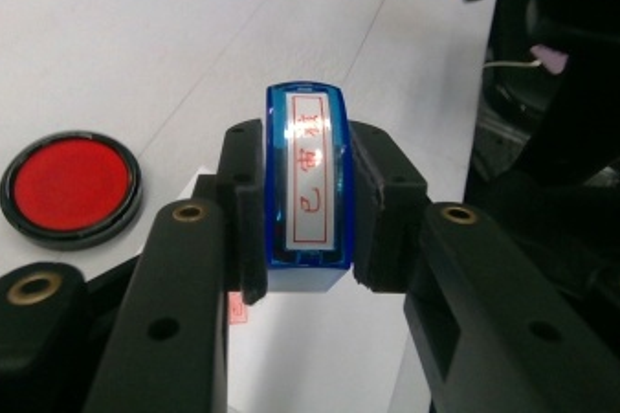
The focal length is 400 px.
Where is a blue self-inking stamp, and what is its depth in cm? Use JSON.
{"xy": [309, 180], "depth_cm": 9.7}
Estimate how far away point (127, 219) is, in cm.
20.7
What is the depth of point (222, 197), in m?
0.08
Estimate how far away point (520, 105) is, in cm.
70.9
